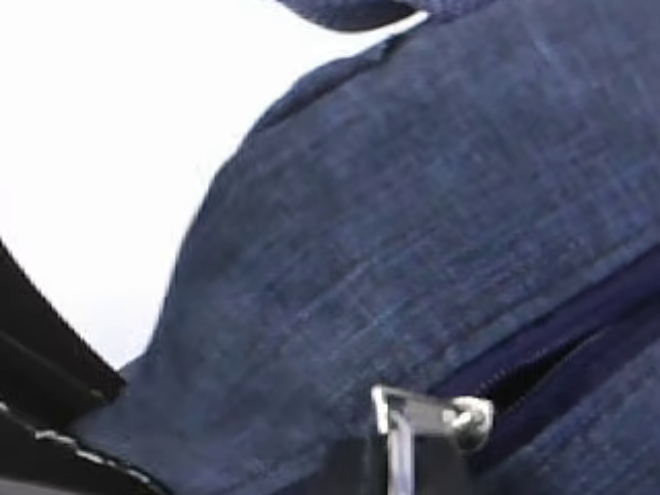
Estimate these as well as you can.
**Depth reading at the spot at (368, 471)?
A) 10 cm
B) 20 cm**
A

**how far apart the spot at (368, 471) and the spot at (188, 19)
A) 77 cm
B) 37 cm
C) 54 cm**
B

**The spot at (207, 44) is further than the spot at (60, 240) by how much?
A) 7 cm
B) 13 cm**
A

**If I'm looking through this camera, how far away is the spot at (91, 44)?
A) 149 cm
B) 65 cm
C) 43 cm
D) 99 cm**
C

